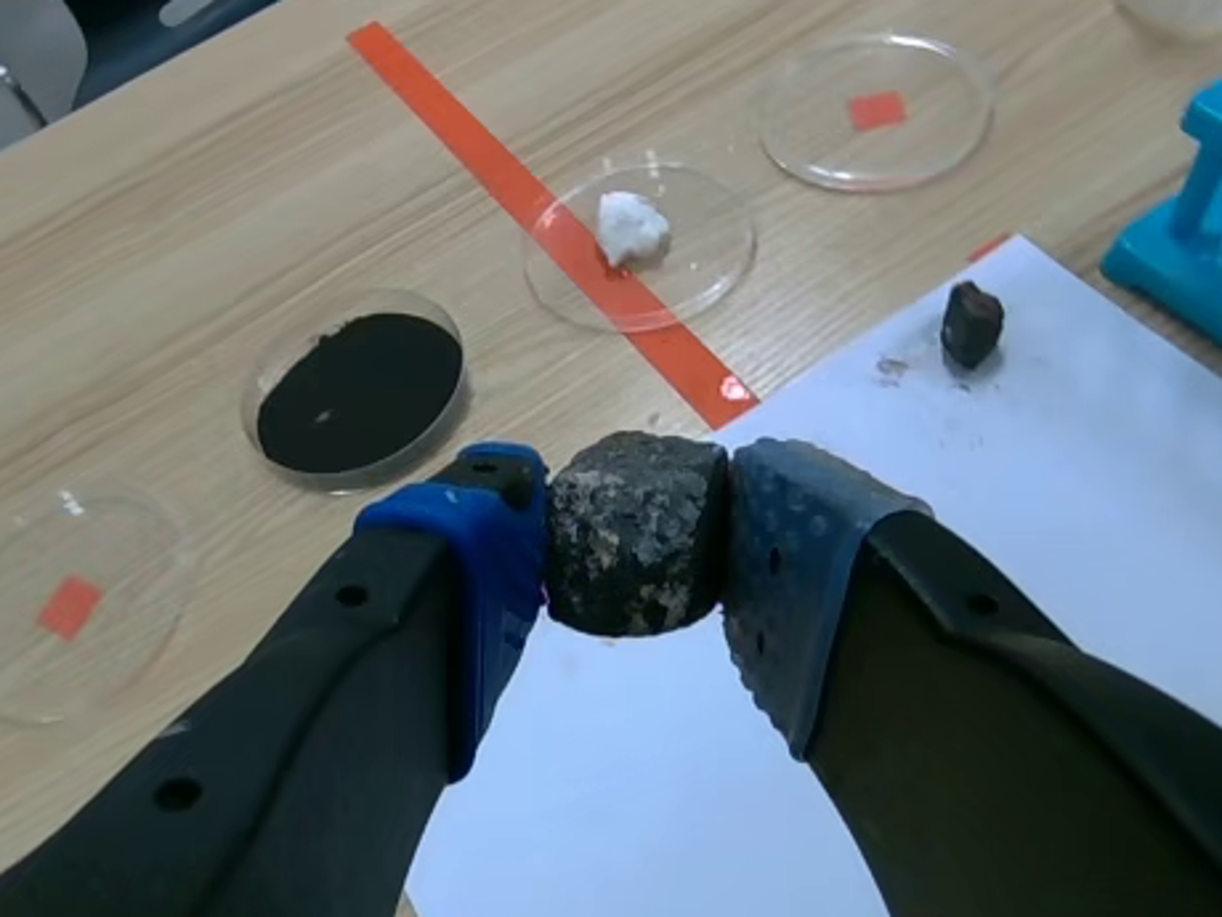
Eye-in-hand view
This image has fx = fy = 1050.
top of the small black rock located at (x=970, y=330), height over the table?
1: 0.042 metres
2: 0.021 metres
2
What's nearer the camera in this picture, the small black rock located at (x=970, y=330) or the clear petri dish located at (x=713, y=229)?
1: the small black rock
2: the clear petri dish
1
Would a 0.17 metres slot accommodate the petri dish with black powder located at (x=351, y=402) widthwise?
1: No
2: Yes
2
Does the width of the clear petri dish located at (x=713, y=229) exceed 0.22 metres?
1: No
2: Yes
1
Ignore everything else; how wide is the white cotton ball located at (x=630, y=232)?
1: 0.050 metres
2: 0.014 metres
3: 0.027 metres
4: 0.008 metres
3
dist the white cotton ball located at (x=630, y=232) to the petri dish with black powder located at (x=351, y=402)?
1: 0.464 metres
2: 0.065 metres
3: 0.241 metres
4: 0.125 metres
4
